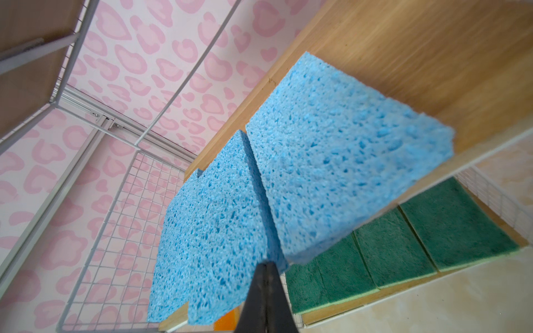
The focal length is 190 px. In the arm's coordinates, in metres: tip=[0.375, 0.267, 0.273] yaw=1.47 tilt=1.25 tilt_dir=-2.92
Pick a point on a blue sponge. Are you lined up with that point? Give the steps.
Blue sponge: pixel (343, 146)
Spot straight below the gripper: (402, 300)
Offset right in the image ~ 0.057 m, ignoring height (the point only appears left of the landing spot because of the viewpoint)
Offset up in the image ~ 0.043 m
Image right, in the arm's axes = (cos(yaw), sin(yaw)) = (cos(1.47), sin(1.47)) = (0.101, 0.995)
Image up, in the arm's axes = (-sin(yaw), cos(yaw)) = (-0.995, 0.101)
Move = offset right * image right + offset up * image up = 0.057 * (0.101, 0.995) + 0.043 * (-0.995, 0.101) = (-0.037, 0.061) m
Goal = tip + move = (0.375, 0.267) + (-0.037, 0.061) = (0.338, 0.328) m
Distance to move = sqrt((-0.037)**2 + 0.061**2) = 0.071 m
Lined up (within 0.02 m)? 0.071 >= 0.02, so no
